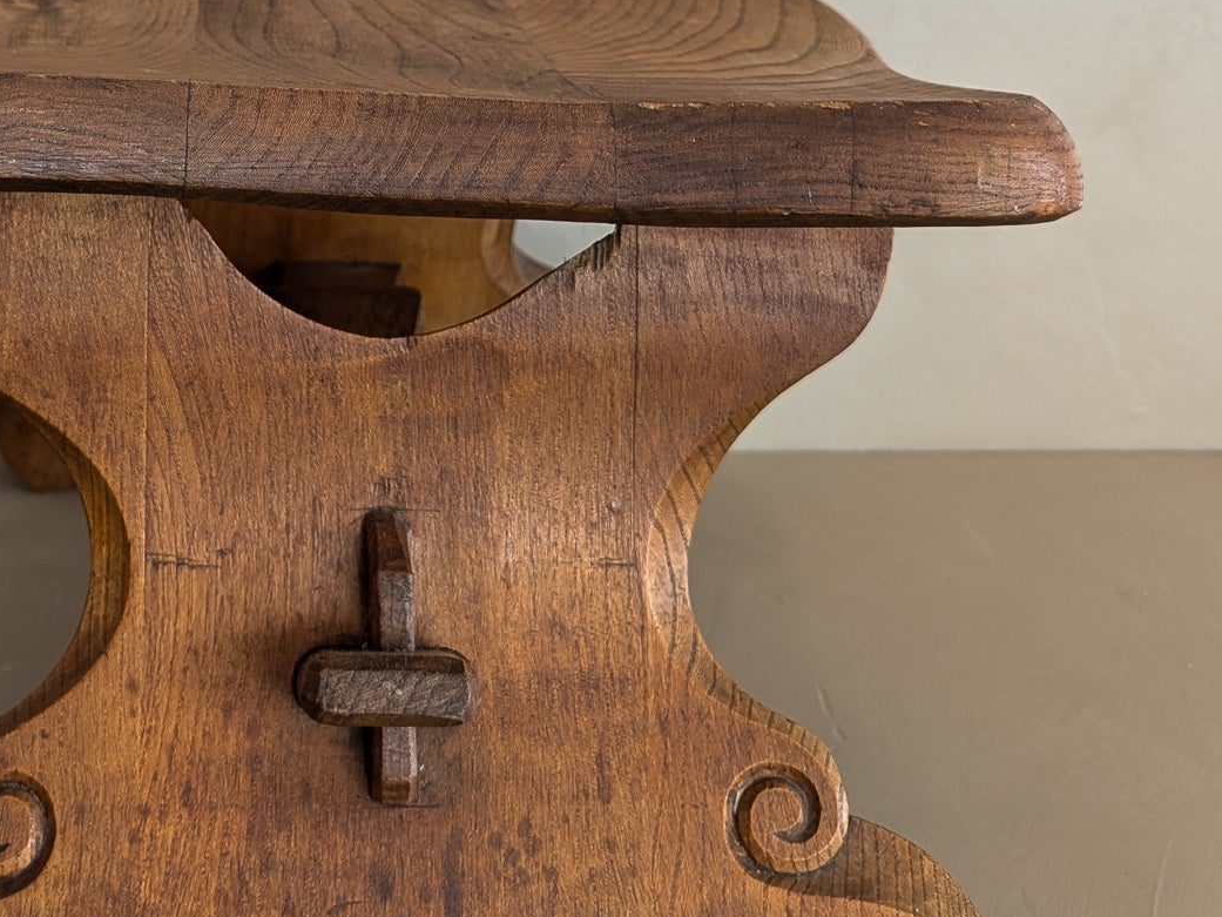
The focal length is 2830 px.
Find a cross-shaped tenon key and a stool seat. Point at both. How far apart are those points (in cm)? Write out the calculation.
Cross-shaped tenon key: pixel (385, 671), depth ~ 81.9 cm
Stool seat: pixel (383, 47), depth ~ 97.3 cm
Gap in the image plane ~ 19.0 cm
Depth gap = 97.3 - 81.9 = 15.4 cm
Distance = sqrt(gap in the image plane**2 + depth gap**2) = sqrt(19.0**2 + 15.4**2) = 24.5 cm
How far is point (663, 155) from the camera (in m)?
0.789
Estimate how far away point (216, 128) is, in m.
0.787
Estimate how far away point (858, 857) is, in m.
0.873
